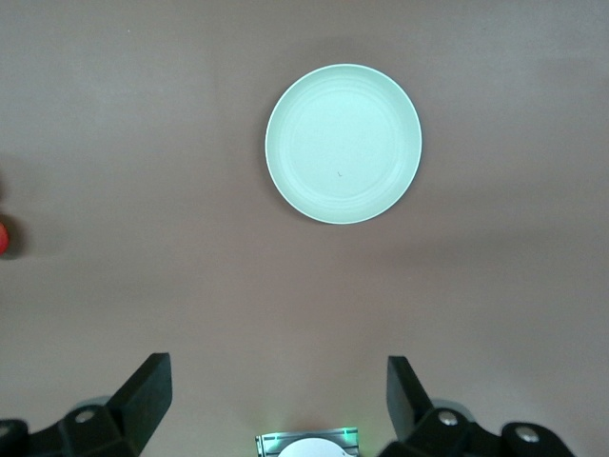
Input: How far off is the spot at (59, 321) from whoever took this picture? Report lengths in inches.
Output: 24.4in
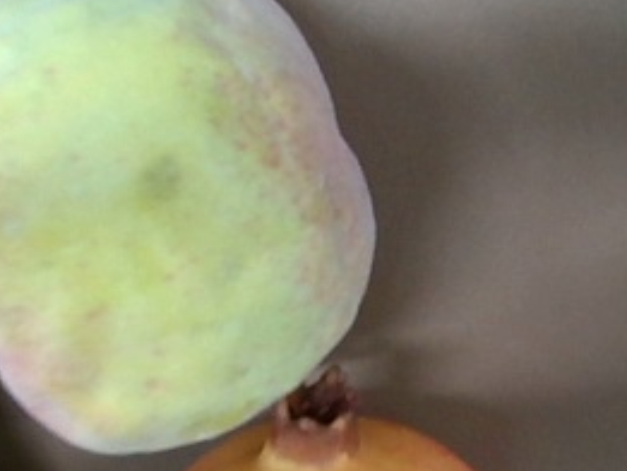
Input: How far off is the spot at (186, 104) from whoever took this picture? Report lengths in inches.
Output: 5.1in
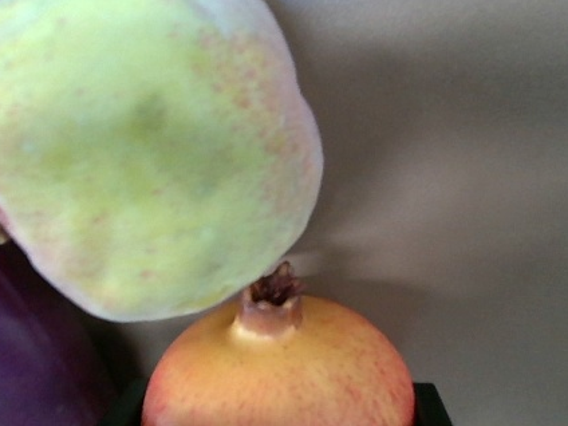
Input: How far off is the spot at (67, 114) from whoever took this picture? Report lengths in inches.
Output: 3.5in
